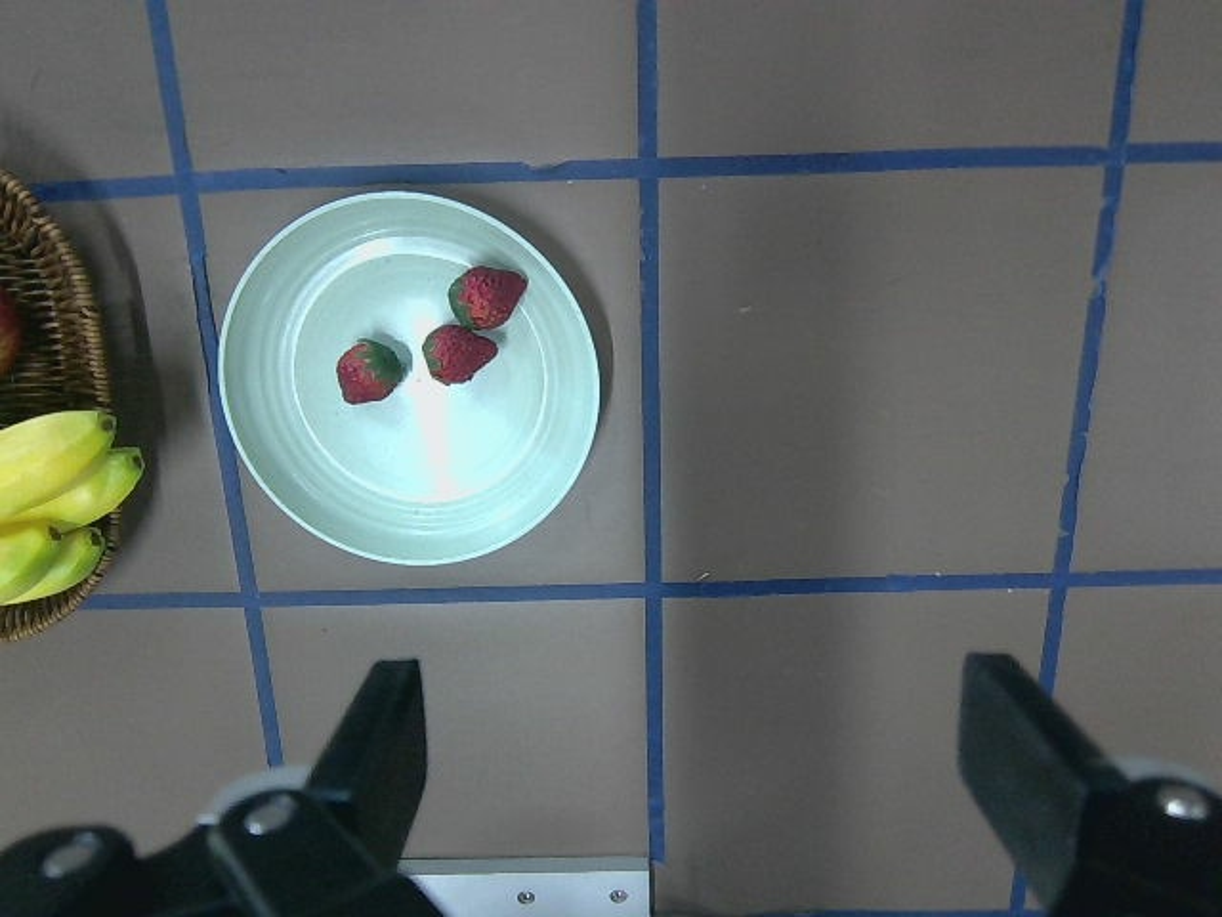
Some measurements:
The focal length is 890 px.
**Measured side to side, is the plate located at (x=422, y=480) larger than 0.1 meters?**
yes

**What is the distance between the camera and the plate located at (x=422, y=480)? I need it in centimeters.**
About 50.2 centimeters from the camera.

